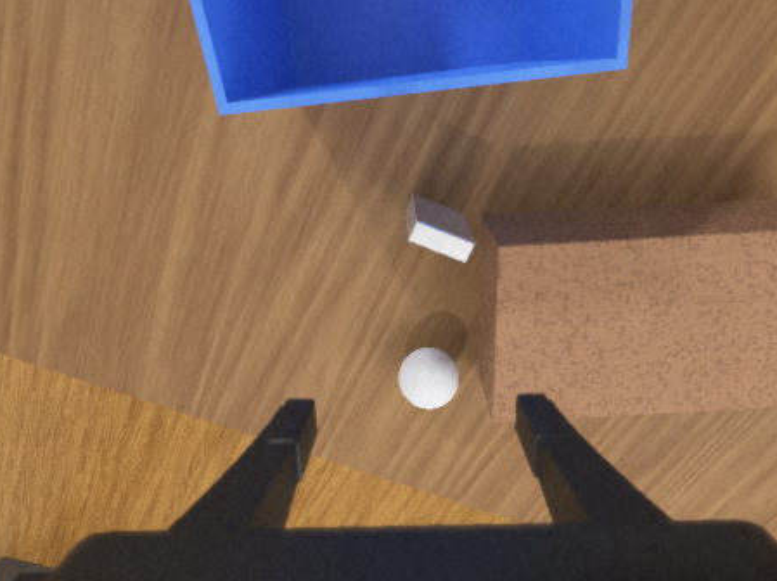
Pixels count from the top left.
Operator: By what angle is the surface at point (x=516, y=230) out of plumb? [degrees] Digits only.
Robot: 0
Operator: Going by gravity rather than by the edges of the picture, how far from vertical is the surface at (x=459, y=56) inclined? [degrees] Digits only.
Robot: 90
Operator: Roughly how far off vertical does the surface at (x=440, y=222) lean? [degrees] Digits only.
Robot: 1
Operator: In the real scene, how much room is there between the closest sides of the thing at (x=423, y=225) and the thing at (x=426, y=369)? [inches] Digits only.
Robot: 3.0
